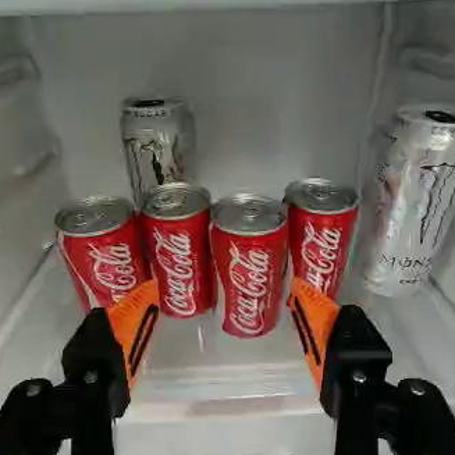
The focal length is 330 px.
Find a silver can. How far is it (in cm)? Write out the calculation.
Pixel: (157, 149)
Opposite edges: (125, 153), (192, 144)
Size in the image = √((192 − 125)² + (153 − 144)²) = 68 px
Physical size ≈ 6.0 cm
Distance from the camera = focal length × physical size ÷ size in the image = 330 × 6.0 ÷ 68 = 29.1 cm
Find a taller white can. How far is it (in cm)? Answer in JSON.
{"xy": [422, 205], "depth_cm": 23.9}
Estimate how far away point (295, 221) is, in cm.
24.3
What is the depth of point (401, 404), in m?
0.114
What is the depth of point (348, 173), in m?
0.419
